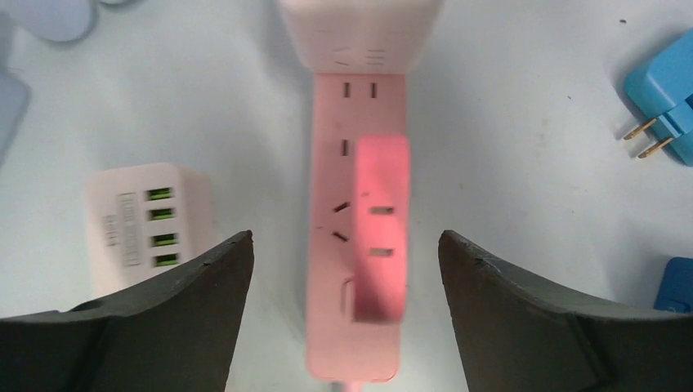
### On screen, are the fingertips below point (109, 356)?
no

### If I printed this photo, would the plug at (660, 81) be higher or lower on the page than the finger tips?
higher

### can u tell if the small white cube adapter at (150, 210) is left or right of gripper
left

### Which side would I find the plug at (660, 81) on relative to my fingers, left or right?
right

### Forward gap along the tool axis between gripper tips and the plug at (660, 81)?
around 77 mm

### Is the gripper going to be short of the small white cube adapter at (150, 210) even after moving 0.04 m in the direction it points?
no

